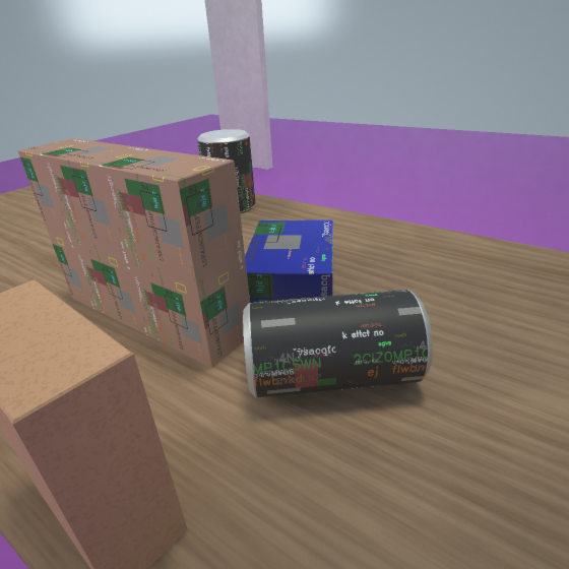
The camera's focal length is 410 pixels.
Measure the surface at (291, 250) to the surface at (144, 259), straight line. 14 centimetres
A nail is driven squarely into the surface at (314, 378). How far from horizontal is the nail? 4°
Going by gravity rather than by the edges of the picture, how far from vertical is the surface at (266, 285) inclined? 0°
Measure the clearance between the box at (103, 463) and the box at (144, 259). 9 centimetres
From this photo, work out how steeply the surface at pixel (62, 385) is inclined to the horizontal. 1°
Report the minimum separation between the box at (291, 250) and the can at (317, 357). 4 centimetres
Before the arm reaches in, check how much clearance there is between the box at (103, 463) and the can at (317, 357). 8 centimetres
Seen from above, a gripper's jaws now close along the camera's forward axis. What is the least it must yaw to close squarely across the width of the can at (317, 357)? 5°
